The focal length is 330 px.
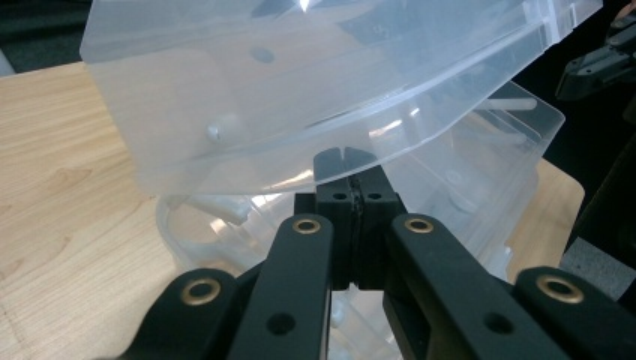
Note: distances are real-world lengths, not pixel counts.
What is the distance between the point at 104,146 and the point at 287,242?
13.93 inches

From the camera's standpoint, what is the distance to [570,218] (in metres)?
0.45

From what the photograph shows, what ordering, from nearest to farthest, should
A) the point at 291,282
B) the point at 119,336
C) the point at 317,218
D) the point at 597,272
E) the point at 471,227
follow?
the point at 291,282
the point at 317,218
the point at 119,336
the point at 471,227
the point at 597,272

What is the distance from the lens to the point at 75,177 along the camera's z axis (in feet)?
1.03

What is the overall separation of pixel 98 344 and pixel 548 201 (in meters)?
0.55

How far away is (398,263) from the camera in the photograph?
0.07m

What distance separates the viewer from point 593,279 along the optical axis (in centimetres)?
122.7

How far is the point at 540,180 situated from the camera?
1.616ft

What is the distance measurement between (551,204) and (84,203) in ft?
1.88

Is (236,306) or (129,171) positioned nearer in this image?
(236,306)

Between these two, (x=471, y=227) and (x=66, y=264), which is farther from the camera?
(x=471, y=227)

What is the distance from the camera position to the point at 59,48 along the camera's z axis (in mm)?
1386

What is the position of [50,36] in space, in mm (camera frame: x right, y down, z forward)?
(-1174, -629, 1418)

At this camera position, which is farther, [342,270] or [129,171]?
[129,171]

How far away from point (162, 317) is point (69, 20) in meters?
2.02

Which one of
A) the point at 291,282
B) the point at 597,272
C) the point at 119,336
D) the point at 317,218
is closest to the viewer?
the point at 291,282

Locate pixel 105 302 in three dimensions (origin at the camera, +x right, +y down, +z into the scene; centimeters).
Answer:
(-16.6, 9.5, 25.2)

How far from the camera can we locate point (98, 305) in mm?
250

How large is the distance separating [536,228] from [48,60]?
5.728 feet

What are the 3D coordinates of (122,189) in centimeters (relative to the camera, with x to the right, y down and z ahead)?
(-19.2, 0.9, 31.7)

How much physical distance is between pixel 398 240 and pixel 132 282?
26.7 centimetres

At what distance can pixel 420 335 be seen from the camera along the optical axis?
0.07 metres

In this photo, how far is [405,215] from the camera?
8.3 centimetres
